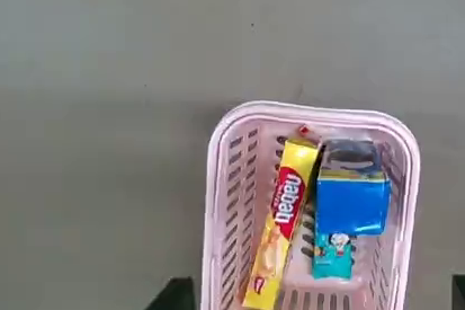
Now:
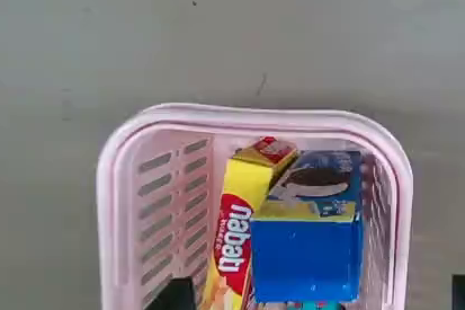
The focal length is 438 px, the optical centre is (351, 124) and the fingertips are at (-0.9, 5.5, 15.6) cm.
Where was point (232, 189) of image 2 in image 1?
[288, 163]
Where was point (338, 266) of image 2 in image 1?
[374, 211]
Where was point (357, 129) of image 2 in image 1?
[386, 123]
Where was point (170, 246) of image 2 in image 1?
[237, 204]
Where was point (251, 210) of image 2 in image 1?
[301, 179]
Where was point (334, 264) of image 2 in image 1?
[372, 209]
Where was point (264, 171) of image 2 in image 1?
[311, 152]
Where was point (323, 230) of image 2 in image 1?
[366, 187]
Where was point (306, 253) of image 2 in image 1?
[354, 202]
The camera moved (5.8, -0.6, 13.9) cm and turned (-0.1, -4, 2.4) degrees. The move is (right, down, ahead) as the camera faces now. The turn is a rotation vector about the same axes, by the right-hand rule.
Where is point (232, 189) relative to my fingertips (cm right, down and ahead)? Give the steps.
Same point in image 1: (288, 163)
Lens distortion: small
With the camera's turn undone = (288, 163) rotated by (0.1, 4, -2.4) degrees = (321, 164)
Disparity in x = 321 - 232 = 89 px
Pixels from centre = 321 - 351 = -30 px
Depth = (focal length × move right - pixels from centre × move ahead) / disparity = (438 × 5.8 - (-30) × 13.9) / 89 = (2540.4 - (-417)) / 89 = 2957.4 / 89 = 33.2 cm
Right of the camera = (x - centre x) × depth / focal length = (232 - 351) × 33.2 / 438 = -9.0 cm
Down from the camera = (y - centre y) × depth / focal length = (189 - 124) × 33.2 / 438 = 4.9 cm
From the fingertips = (right, down, depth) - fingertips = (-9.0, 4.9, 33.2) - (-0.9, 5.5, 15.6) = (-8.1, -0.6, 17.6) cm
Between the fingers? no
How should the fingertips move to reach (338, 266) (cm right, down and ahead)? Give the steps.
Same point in image 1: (374, 211)
Lens distortion: small
With the camera's turn undone = (374, 211) rotated by (0.1, 4, -2.4) degrees = (408, 209)
Disparity in x = 408 - 338 = 70 px
Pixels from centre = 408 - 351 = 57 px
Depth = (focal length × move right - pixels from centre × move ahead) / disparity = (438 × 5.8 - 57 × 13.9) / 70 = (2540.4 - 792.3) / 70 = 1748.1 / 70 = 25.0 cm
Right of the camera = (x - centre x) × depth / focal length = (338 - 351) × 25.0 / 438 = -0.7 cm
Down from the camera = (y - centre y) × depth / focal length = (266 - 124) × 25.0 / 438 = 8.1 cm
From the fingertips = (right, down, depth) - fingertips = (-0.7, 8.1, 25.0) - (-0.9, 5.5, 15.6) = (0.2, 2.6, 9.4) cm
Between the fingers? no
